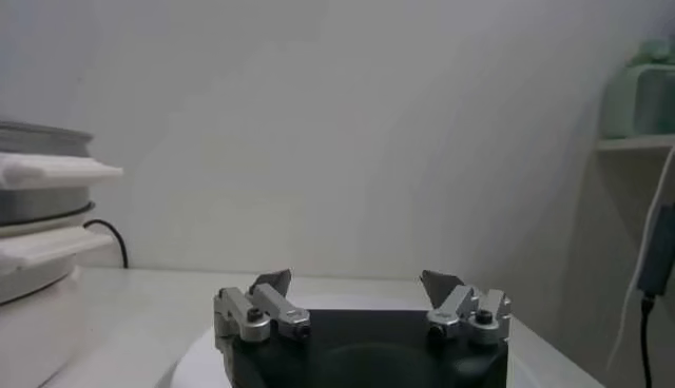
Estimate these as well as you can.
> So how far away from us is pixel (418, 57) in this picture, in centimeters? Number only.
60.1
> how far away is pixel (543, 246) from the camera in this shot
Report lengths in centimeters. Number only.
65.8
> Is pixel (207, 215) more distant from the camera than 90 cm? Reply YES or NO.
NO
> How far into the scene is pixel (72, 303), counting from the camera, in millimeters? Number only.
315
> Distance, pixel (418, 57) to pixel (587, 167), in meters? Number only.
0.383
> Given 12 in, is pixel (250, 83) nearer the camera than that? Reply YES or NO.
NO
